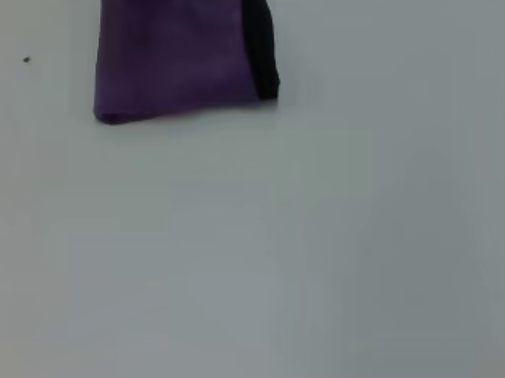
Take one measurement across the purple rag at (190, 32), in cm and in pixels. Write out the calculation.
Physical size ~ 10.3 cm
Opposite edges: (99, 40), (271, 26)
Size in the image = sqrt((271 - 99)**2 + (40 - 26)**2) = 173 px
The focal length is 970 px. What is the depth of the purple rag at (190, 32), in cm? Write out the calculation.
Distance from the camera = focal length * physical size / size in the image = 970 * 10.3 / 173 = 57.8 cm
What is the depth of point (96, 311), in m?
0.502
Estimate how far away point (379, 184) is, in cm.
54.0
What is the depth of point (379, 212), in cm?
53.0
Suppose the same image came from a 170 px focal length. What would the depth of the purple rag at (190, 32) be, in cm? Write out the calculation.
Distance from the camera = focal length * physical size / size in the image = 170 * 10.3 / 173 = 10.1 cm
